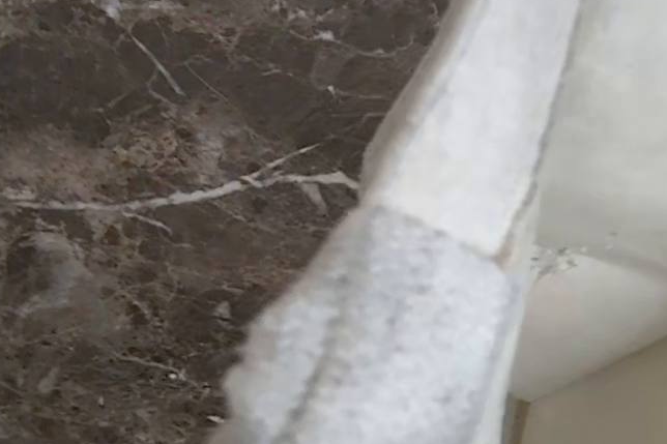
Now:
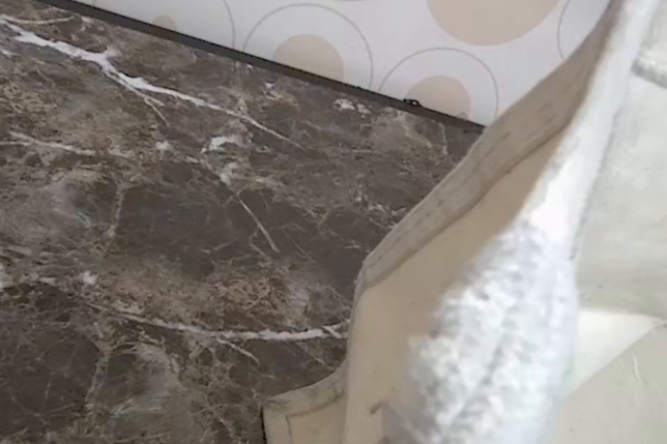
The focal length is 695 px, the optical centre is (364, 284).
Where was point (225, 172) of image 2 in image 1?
[111, 3]
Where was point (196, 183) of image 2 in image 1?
[78, 25]
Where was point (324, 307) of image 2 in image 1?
[241, 154]
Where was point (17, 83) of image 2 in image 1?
out of view
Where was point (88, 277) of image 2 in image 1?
out of view
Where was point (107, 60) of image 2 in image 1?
out of view
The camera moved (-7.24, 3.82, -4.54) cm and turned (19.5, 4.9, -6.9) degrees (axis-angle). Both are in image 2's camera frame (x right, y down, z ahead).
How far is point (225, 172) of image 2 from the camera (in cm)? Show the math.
In image 1: (111, 3)
Lens distortion: small, but non-square pixels can throw off triangulation
Depth ≈ 44.3 cm
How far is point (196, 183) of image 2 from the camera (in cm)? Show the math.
In image 1: (78, 25)
Lens distortion: small, but non-square pixels can throw off triangulation
Depth ≈ 43.1 cm
